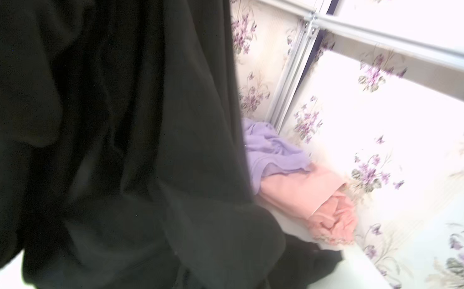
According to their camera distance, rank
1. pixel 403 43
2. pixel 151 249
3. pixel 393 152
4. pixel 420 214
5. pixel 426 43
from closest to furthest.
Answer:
pixel 151 249
pixel 426 43
pixel 403 43
pixel 420 214
pixel 393 152

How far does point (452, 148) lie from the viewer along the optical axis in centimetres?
37.1

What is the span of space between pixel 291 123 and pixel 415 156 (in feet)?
1.157

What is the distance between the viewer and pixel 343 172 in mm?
545

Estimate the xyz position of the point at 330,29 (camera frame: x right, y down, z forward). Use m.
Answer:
(0.252, -0.276, 0.509)

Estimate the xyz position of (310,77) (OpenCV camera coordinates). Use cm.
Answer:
(25.7, -20.9, 66.9)

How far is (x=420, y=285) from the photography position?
1.312ft

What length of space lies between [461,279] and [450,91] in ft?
0.993

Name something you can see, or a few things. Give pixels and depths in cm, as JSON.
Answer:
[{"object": "wallpaper", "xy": [404, 134], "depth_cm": 43.7}]

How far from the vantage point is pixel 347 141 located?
54.5cm

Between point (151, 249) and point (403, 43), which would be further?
point (403, 43)

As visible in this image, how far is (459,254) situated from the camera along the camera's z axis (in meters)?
0.360

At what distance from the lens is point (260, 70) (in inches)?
25.07

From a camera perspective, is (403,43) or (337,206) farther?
(337,206)

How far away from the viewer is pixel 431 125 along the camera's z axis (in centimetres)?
39.9

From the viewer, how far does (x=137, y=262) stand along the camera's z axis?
87mm

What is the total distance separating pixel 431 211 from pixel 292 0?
52.5 cm

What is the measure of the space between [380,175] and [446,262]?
0.165 metres
